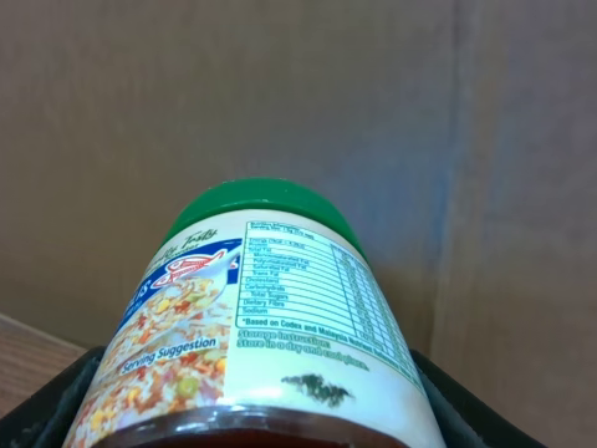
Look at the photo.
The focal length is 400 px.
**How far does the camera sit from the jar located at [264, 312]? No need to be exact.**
67 mm

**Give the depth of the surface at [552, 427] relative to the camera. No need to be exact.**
210 mm

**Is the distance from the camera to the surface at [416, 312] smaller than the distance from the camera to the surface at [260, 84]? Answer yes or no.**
No

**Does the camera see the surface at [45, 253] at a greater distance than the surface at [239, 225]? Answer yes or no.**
Yes

